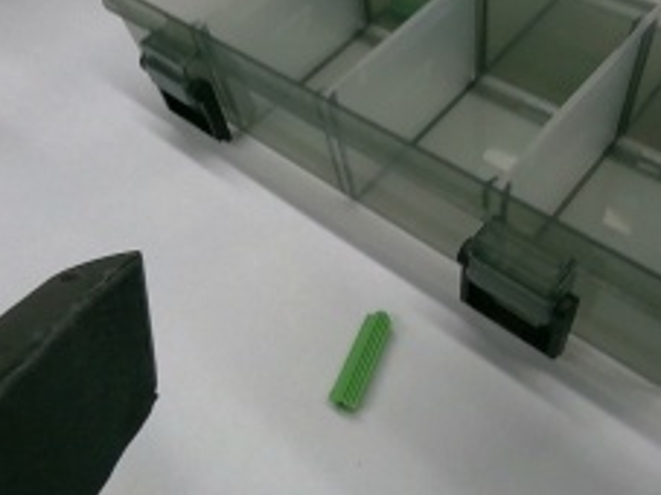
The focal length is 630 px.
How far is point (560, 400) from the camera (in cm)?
14.2
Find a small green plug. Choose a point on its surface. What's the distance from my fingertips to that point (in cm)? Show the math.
Where the fingertips would meet: pixel (429, 287), depth ≈ 11.2 cm
Small green plug: pixel (359, 362), depth ≈ 14.9 cm
Forward = object depth - fingertip depth = 14.9 - 11.2 = 3.7 cm
Right of the fingertips ≈ -1.4 cm
Down from the fingertips ≈ 2.1 cm
Straight-line distance = sqrt(forward^2 + right^2 + down^2) = sqrt(3.7^2 + (-1.4)^2 + 2.1^2) = 4.5 cm
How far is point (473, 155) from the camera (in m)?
0.19
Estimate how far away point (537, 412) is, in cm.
14.1
